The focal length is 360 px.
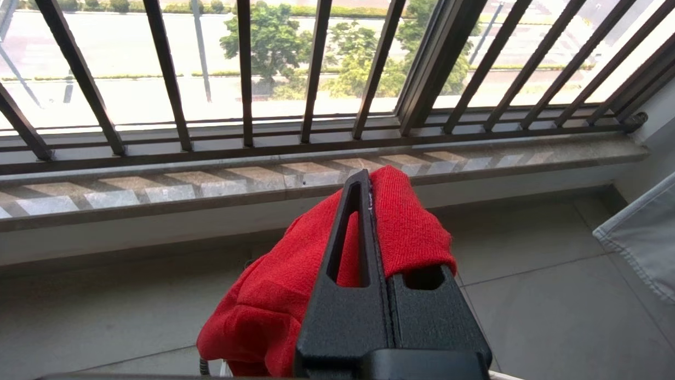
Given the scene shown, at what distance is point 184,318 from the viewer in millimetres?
895

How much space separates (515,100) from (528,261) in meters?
0.54

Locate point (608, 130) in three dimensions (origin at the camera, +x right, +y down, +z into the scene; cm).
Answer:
(89.7, -19.6, 115.4)

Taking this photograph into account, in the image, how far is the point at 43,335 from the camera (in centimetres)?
82.3

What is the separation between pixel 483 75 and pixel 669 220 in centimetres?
46.3

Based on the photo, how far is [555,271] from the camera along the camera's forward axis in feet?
3.84

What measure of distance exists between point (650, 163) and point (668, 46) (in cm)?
47.3

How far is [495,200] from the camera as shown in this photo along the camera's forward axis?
122.3cm

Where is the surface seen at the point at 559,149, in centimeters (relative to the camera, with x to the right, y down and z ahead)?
(70.2, -12.6, 110.6)

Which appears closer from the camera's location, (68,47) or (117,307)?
(68,47)

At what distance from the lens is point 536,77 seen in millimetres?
937

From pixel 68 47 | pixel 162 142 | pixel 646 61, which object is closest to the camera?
pixel 68 47

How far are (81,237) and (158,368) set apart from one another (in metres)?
0.35

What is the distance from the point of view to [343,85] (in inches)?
32.06

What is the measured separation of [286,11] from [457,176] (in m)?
0.62

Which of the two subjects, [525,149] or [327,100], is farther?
[525,149]

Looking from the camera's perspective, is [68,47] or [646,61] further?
[646,61]

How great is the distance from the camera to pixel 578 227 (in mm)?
1295

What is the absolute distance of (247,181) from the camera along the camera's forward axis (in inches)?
32.49

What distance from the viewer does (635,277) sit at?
3.971ft

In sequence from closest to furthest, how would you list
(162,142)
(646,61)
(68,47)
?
(68,47), (162,142), (646,61)

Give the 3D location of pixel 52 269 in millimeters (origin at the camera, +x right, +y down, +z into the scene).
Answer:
(-713, 199, 889)

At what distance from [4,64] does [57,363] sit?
25.17 inches
